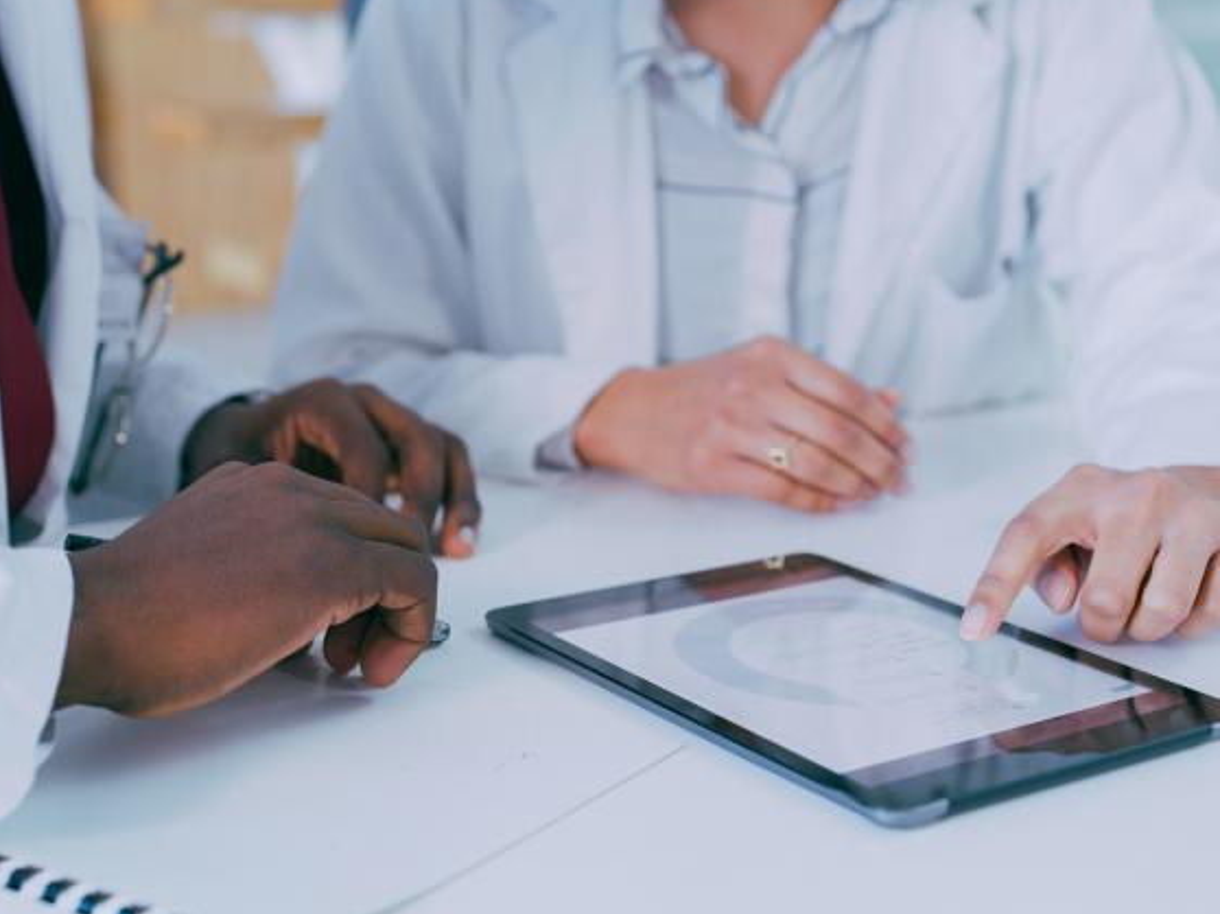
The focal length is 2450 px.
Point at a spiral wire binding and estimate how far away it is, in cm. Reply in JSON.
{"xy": [110, 908], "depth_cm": 78.1}
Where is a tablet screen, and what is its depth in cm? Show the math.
Position in the image: (849, 672)
Edge pixels: (556, 633), (1146, 694)
Apparent size = sqrt((1146 - 556)**2 + (694 - 633)**2) = 593 px
Real size ~ 23.7 cm
Distance from the camera = focal length * real size / apparent size = 2450 * 23.7 / 593 = 97.9 cm
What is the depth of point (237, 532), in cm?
92.9
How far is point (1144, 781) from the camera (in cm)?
90.3
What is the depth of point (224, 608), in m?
0.905
